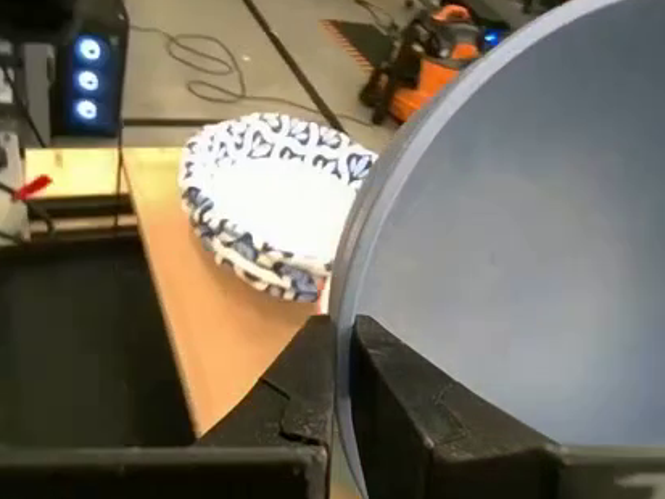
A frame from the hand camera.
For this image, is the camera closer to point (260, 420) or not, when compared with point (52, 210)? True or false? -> true
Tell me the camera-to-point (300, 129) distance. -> about 17.9in
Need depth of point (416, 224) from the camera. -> about 5.2in
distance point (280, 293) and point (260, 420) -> about 11.0in
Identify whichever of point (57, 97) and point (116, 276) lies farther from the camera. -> point (57, 97)
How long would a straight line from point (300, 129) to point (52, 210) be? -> about 12.1in
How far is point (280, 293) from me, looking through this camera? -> about 13.4in
